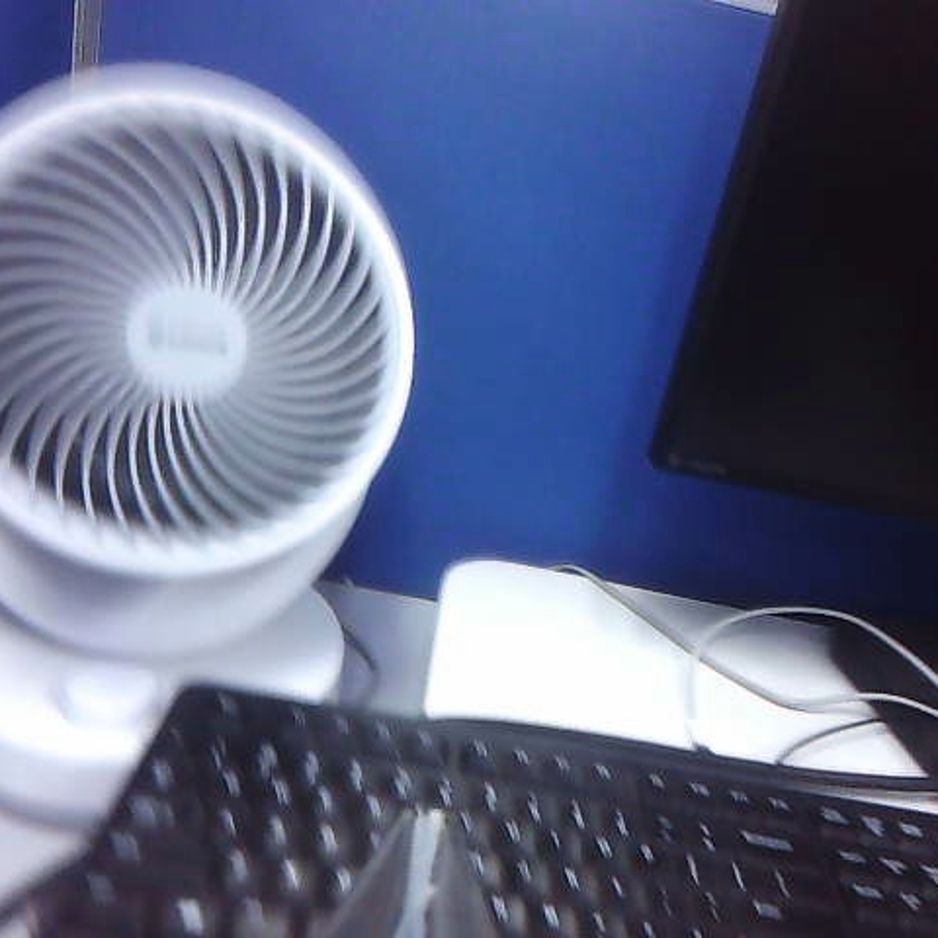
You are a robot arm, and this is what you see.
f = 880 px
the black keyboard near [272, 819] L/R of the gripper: left
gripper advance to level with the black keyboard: 6.8 inches
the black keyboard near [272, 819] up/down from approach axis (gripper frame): 8.1 inches down
